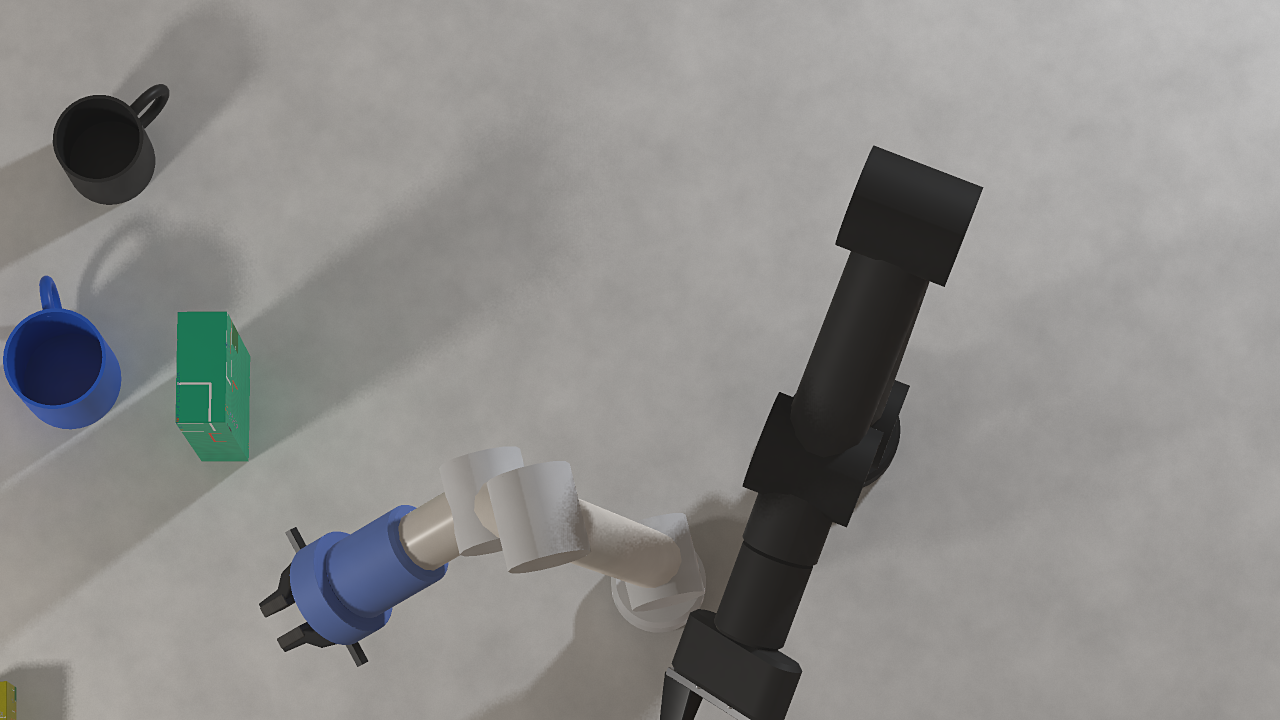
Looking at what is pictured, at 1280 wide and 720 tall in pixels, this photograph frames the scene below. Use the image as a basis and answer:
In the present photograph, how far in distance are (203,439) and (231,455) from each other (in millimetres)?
75

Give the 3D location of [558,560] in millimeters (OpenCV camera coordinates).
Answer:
(-56, 138, 2556)

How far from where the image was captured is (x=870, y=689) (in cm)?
302.2

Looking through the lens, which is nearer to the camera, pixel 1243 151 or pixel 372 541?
pixel 372 541

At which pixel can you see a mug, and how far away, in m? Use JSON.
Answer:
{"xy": [108, 145], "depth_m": 3.111}

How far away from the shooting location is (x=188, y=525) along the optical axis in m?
3.050

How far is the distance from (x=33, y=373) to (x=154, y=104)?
0.246m

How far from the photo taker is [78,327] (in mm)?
3047

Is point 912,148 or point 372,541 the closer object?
point 372,541

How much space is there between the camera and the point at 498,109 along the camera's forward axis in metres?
3.121

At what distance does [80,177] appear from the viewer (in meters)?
3.031

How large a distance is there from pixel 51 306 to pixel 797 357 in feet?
2.016

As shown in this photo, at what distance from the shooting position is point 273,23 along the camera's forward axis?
10.289 feet

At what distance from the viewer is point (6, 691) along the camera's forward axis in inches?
117.17

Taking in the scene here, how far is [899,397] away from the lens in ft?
9.586

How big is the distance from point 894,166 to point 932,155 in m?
0.638

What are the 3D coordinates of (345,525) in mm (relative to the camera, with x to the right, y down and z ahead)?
(-243, 136, 3050)
